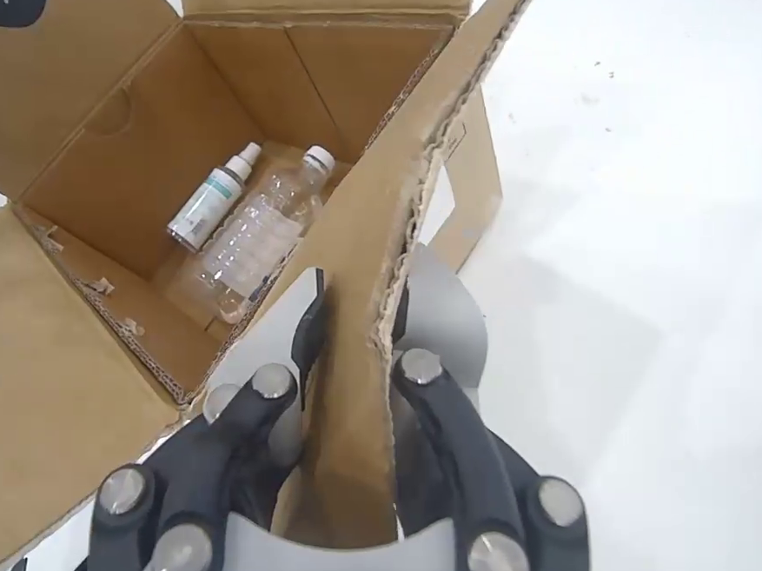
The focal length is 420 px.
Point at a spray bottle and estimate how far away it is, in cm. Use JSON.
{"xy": [214, 197], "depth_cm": 42.2}
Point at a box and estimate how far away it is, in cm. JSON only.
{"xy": [95, 120], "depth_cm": 35.6}
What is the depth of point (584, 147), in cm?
33.4
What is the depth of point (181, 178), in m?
0.427
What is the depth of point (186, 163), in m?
0.425
